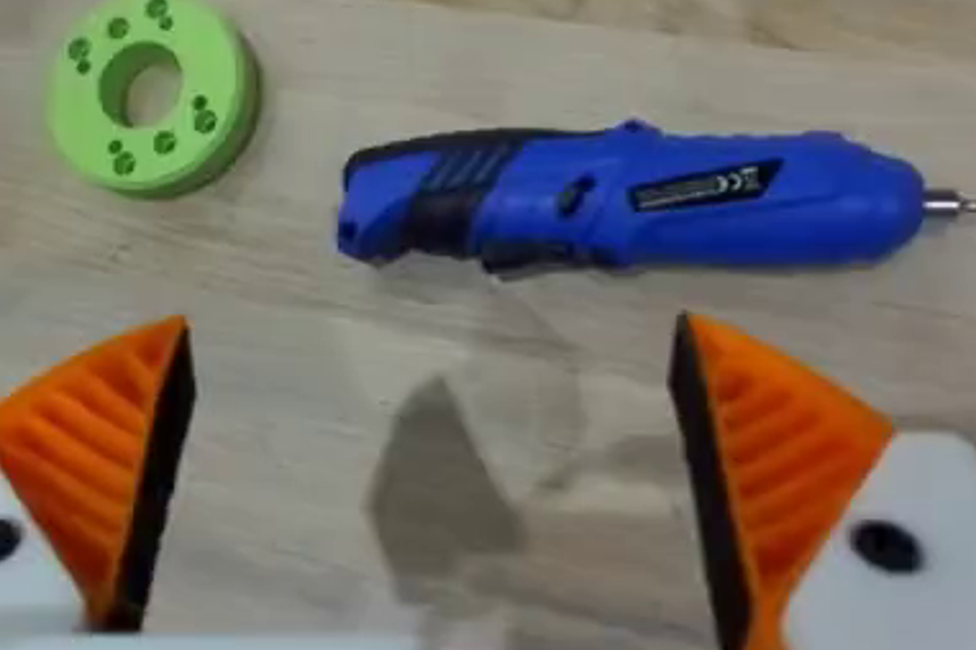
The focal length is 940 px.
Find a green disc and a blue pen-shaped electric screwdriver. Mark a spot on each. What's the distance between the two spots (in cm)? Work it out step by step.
Green disc: pixel (152, 159), depth ≈ 38.3 cm
Blue pen-shaped electric screwdriver: pixel (623, 198), depth ≈ 32.1 cm
Difference in the image plane ≈ 18.0 cm
Depth difference = 38.3 - 32.1 = 6.2 cm
Straight-line distance = √(difference in the image plane² + depth difference²) = √(18.0² + 6.2²) = 19.0 cm
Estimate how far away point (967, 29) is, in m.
0.349
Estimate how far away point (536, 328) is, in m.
0.361
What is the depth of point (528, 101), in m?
0.377
